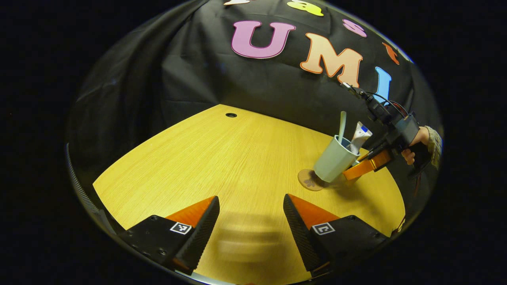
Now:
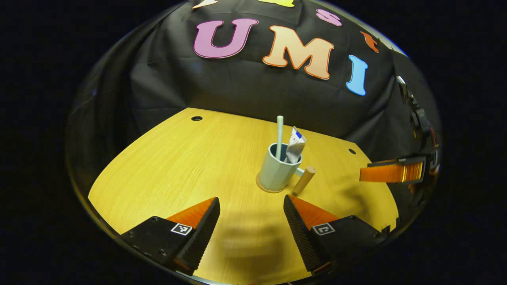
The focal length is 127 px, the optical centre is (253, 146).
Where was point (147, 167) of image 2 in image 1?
[178, 157]
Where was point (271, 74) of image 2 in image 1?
[306, 79]
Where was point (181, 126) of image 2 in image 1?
[214, 120]
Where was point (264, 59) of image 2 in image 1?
[302, 64]
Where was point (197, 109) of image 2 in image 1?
[230, 106]
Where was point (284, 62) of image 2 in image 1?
[320, 69]
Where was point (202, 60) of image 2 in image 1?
[239, 58]
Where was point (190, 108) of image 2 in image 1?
[222, 104]
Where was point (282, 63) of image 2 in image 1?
[318, 70]
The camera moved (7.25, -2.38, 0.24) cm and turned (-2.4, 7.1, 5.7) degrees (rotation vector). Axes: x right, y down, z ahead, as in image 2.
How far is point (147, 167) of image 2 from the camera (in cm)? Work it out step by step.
Match in image 1: (178, 157)
Lens distortion: too large to triangulate
Depth by eye: about 24.7 cm
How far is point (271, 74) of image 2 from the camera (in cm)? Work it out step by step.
Match in image 1: (306, 79)
Lens distortion: too large to triangulate
Depth by eye: about 48.7 cm
